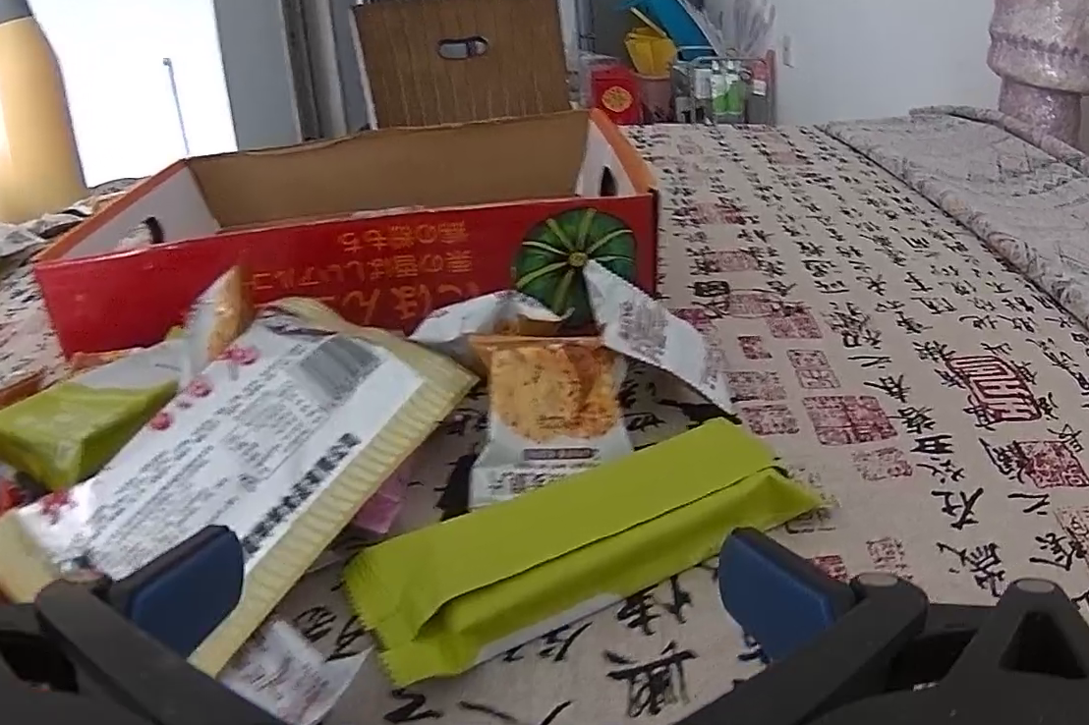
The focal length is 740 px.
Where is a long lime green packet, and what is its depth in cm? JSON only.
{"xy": [577, 544], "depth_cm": 19.4}
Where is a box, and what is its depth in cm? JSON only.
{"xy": [385, 225], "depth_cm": 31.8}
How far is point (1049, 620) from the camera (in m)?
0.06
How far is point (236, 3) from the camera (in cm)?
268.7
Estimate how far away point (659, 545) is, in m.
0.20
